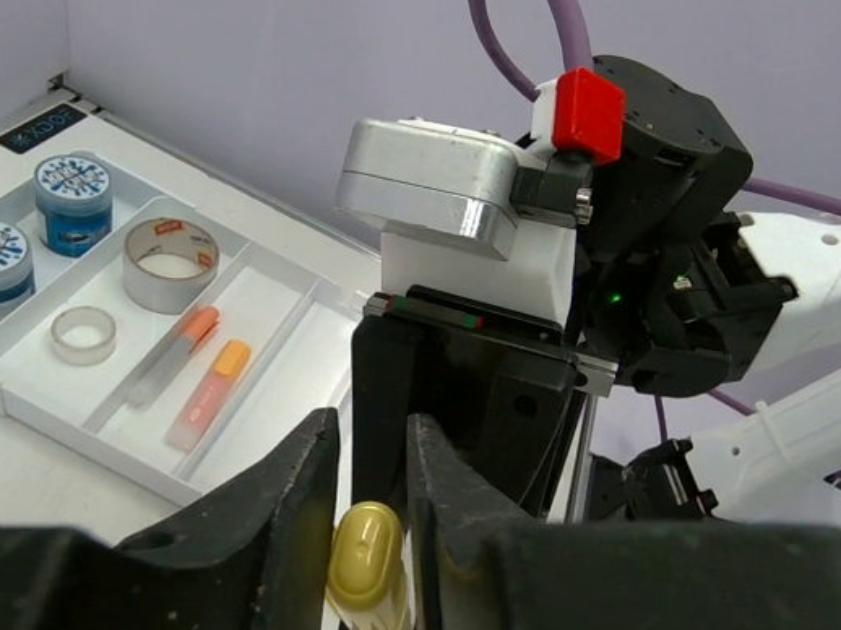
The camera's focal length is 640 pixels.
Measured at the fingertips, my distance to the yellow highlighter at pixel (x=366, y=567) is 3.6 centimetres.
